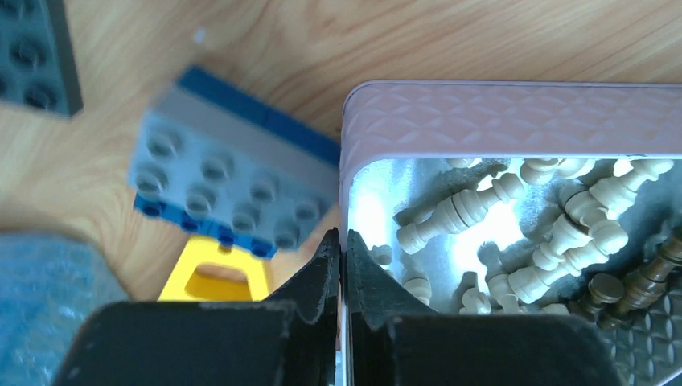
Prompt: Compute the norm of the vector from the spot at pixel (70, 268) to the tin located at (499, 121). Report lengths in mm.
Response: It comes to 208 millimetres.

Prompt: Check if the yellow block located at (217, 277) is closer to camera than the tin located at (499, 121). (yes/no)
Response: no

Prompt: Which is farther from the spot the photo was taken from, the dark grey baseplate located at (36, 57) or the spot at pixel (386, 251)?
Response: The spot at pixel (386, 251) is the farther one.

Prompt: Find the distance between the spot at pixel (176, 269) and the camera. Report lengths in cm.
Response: 17.9 centimetres, roughly.

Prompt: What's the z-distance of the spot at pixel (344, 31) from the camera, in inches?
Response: Approximately 4.7 inches.

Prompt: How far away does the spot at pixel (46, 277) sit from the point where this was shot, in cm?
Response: Roughly 16.7 centimetres.

